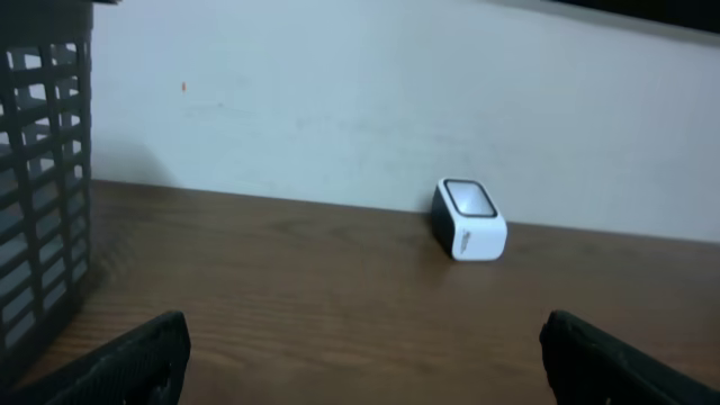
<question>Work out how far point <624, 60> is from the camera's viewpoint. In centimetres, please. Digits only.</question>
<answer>58.9</answer>
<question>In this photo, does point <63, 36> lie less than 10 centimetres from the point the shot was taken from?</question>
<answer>no</answer>
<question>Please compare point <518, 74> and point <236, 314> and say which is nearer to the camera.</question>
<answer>point <236, 314></answer>
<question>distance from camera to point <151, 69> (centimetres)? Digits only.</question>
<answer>52.7</answer>
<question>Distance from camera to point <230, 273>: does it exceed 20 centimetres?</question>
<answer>yes</answer>
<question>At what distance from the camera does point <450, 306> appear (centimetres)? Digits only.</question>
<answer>44.1</answer>
